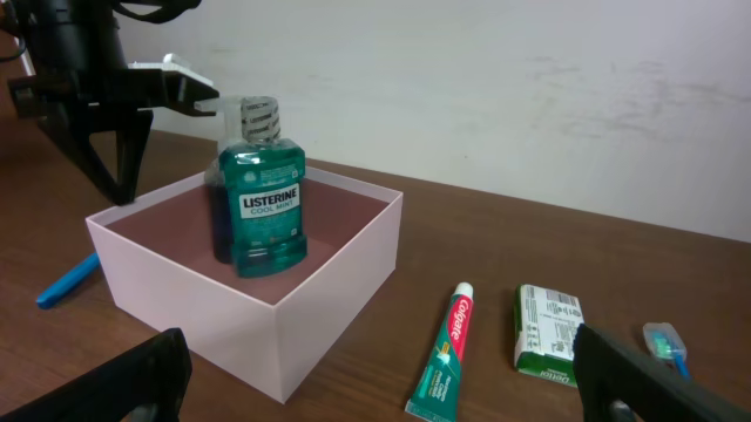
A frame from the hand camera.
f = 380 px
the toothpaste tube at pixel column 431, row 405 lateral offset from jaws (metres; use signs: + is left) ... -0.04
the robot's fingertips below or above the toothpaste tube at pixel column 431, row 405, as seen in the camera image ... above
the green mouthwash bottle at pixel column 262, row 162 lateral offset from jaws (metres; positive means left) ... +0.10
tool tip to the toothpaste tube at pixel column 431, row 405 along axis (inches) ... 4
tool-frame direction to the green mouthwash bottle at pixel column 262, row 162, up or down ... down
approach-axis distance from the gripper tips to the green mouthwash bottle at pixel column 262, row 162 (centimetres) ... 25
